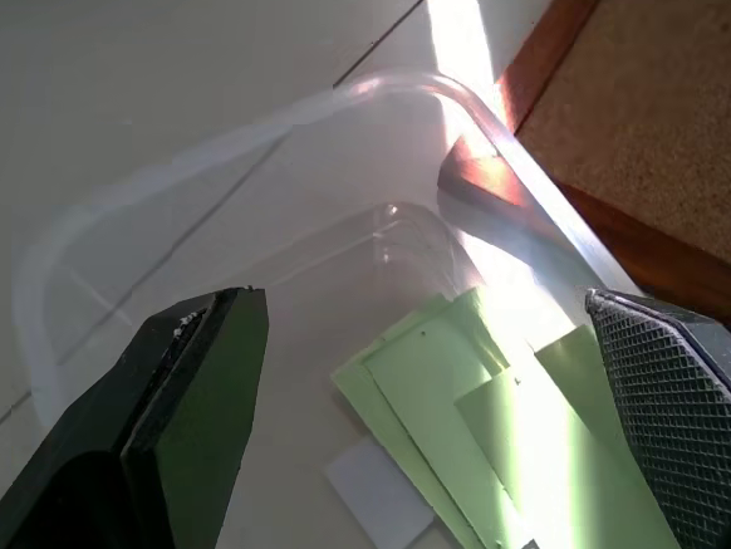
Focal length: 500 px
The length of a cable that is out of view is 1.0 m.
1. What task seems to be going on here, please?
Possibly picking up or placing paper pieces.
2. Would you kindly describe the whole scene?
A clear plastic container sits on a pale surface with dark seams, holding several light green pieces of paper and a whitish piece. Two dark gripper fingers reach in from the left and right, the right one with a grid-textured face. A brown panel with a reddish wooden edge is at the upper right, and a bright streak of light crosses the scene.
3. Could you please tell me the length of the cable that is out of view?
1.0 m
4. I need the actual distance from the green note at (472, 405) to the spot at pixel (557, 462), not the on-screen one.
roughly 30 millimeters
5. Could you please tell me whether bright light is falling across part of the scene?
Yes, a bright streak of light falls across part of the scene.
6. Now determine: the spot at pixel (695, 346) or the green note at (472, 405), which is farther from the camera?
the green note at (472, 405)
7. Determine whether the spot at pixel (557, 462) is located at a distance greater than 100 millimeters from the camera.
yes
